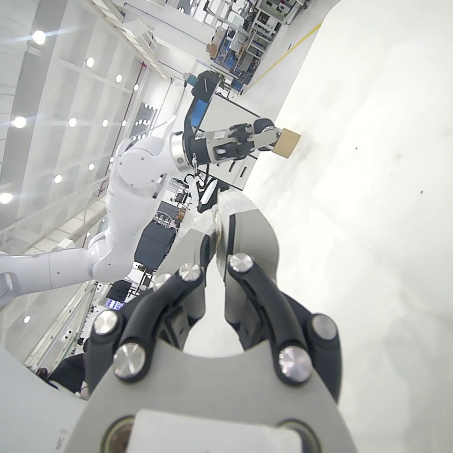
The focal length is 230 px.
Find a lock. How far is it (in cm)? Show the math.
Position in the image: (290, 144)
Edges: (280, 155), (292, 131)
Size in the image = sqrt((292 - 280)^2 + (155 - 131)^2) = 27 px
True size: about 4.4 cm
Depth = focal length * true size / size in the image = 230 * 4.4 / 27 = 37.5 cm
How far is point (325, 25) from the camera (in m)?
0.51
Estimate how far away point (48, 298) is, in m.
4.86
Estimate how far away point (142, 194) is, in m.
0.43
